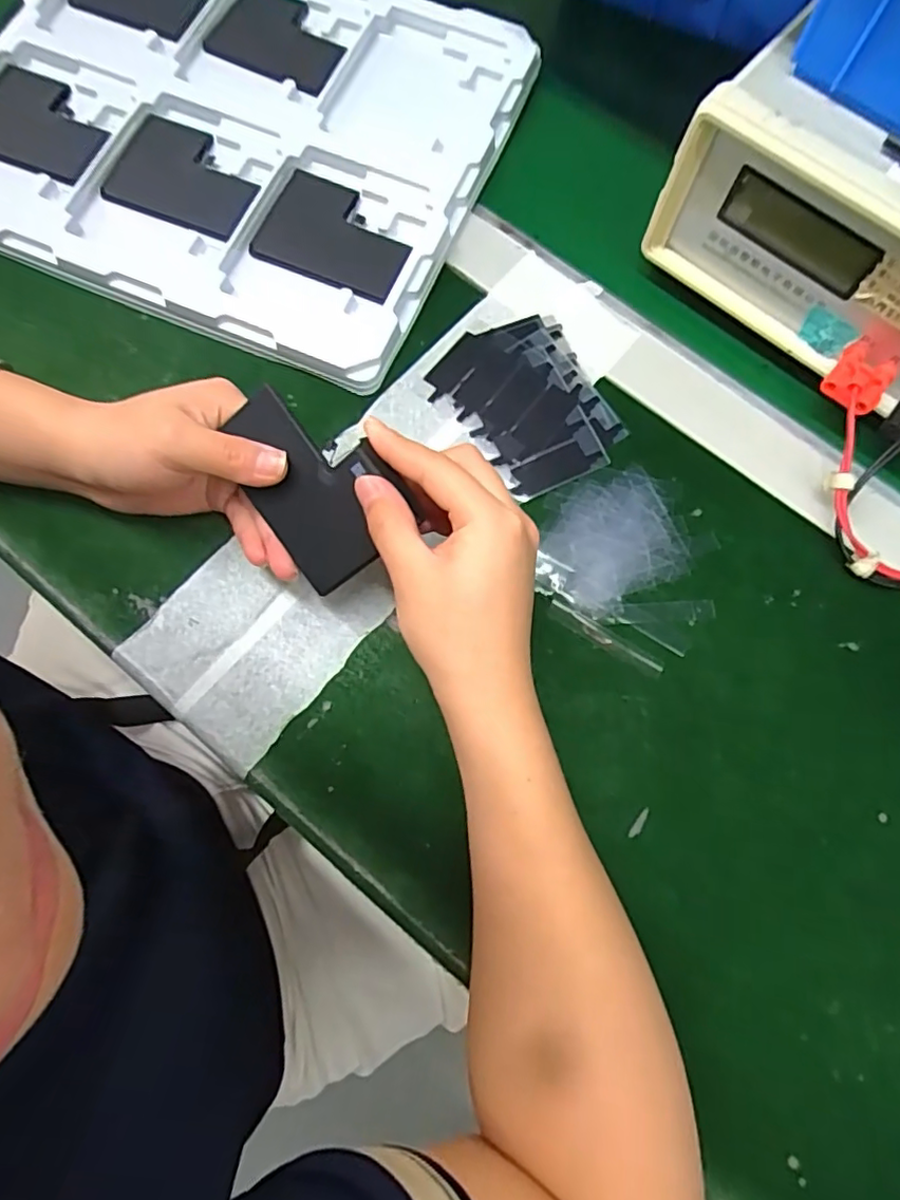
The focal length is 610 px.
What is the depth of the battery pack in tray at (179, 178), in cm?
37.9
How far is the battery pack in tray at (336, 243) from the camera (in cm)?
37.5
